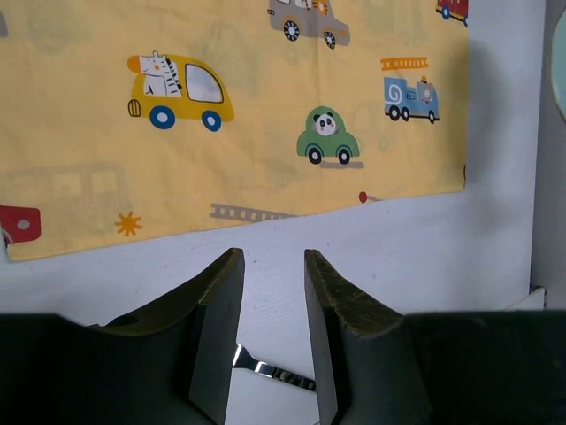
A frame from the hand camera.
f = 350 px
- What's the distance from the claw tips to the yellow placemat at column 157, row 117?
A) 7 inches
B) 4 inches
- A
